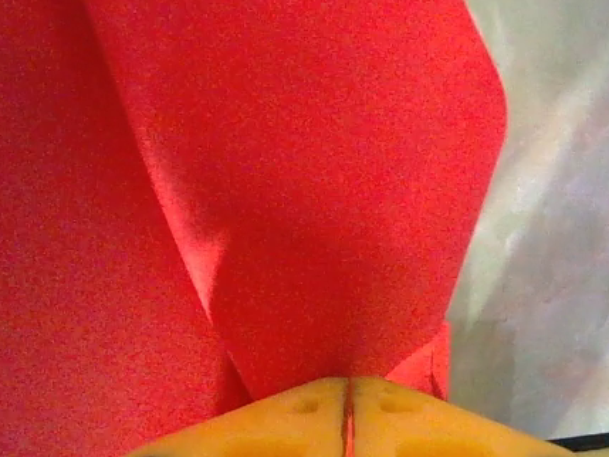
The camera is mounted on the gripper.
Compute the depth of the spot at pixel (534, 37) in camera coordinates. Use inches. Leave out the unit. 4.8
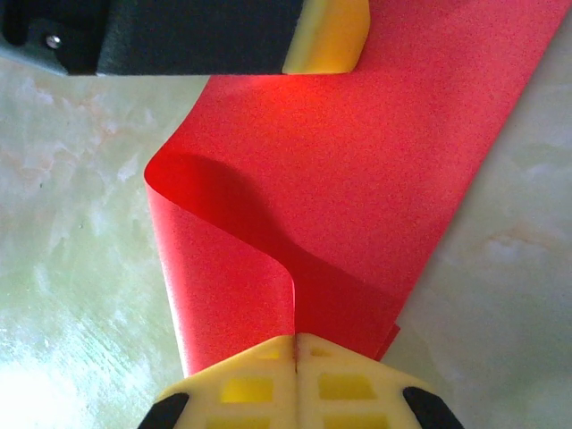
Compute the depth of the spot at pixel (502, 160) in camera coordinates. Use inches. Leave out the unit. 3.4
